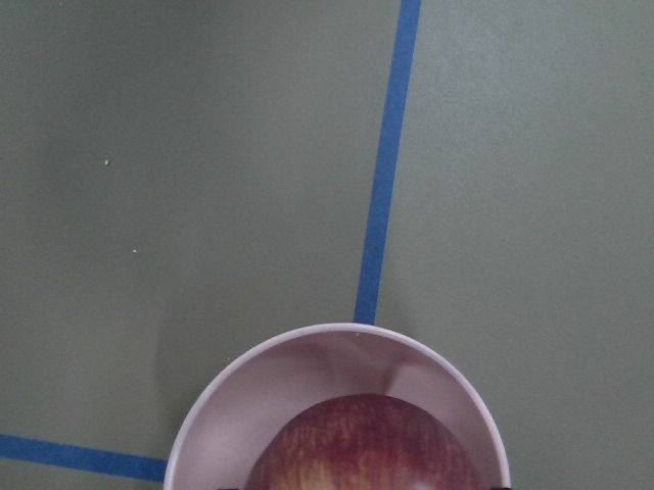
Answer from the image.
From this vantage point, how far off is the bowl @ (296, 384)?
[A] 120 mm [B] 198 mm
[B] 198 mm
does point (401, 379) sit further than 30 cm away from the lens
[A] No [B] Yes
[A] No
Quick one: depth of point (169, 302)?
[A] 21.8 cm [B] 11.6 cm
[A] 21.8 cm
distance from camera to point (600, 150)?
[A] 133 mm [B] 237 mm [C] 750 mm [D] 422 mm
[B] 237 mm
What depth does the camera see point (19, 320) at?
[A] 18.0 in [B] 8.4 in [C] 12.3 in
[B] 8.4 in
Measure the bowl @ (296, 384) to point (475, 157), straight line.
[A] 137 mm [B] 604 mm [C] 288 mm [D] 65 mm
[A] 137 mm
